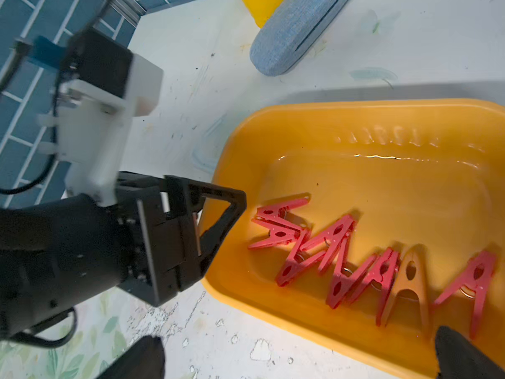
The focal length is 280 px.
[request] To remove the pegs at (338,266) from the shot by discarding one half, left or right, which half goes?
[reply] right
[request] Sweeping your eyes across from the left edge, would the tray at (363,109) be seen after or before the midpoint?
[reply] after
